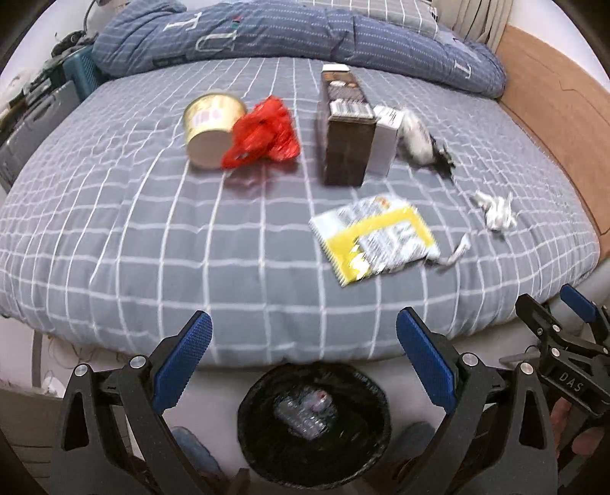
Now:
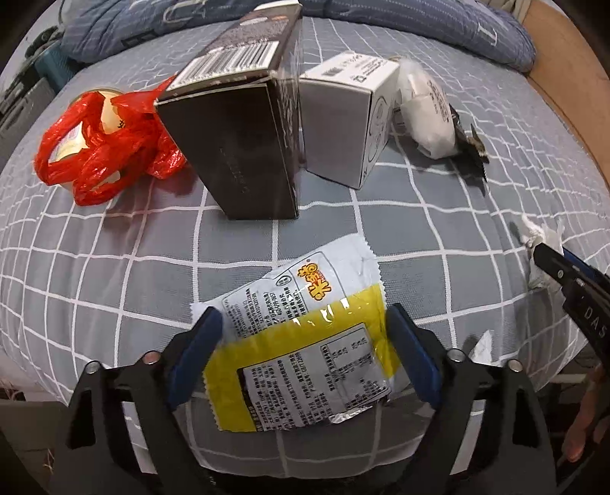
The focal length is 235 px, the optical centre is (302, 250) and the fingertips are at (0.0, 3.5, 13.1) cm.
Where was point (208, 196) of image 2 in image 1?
[309, 174]
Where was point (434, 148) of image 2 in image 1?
[422, 158]
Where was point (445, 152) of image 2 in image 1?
[428, 161]
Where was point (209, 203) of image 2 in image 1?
[311, 177]
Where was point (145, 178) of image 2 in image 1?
[259, 160]
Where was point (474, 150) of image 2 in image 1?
[445, 160]
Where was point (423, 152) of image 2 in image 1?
[415, 160]
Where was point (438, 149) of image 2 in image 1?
[424, 159]
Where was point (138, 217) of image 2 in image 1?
[257, 183]
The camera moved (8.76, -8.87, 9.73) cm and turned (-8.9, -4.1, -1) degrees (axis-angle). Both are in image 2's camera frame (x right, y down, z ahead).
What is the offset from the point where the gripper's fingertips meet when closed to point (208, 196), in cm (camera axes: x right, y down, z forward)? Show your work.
In image 1: (309, 174)
Lens distortion: small
Corrected for the turn = (309, 174) rotated by (8.9, 4.1, 1) degrees = (329, 131)
Shift in x = 329 - 208 = 121 px
Pixels from centre = 329 - 302 = 27 px
Depth = (focal length · move right - pixels from centre · move ahead) / shift = (235 · 8.76 - 27 · 9.73) / 121 = (2058.6 - 262.71) / 121 = 1795.89 / 121 = 14.8 cm
Right of the camera ≈ -6.4 cm
Down from the camera ≈ -3.7 cm
Offset = (right, down, depth) - fingertips = (-6.4, -3.7, 14.8) - (0.0, 3.5, 13.1) = (-6.4, -7.2, 1.7) cm
Between the fingers? no
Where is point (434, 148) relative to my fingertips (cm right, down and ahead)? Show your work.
In image 1: (422, 158)
Lens distortion: too large to triangulate
Estimated depth ≈ 13.8 cm
Right of the camera ≈ 9.5 cm
Down from the camera ≈ -7.3 cm
Offset = (right, down, depth) - fingertips = (9.5, -7.3, 13.8) - (0.0, 3.5, 13.1) = (9.5, -10.8, 0.7) cm
Between the fingers? no
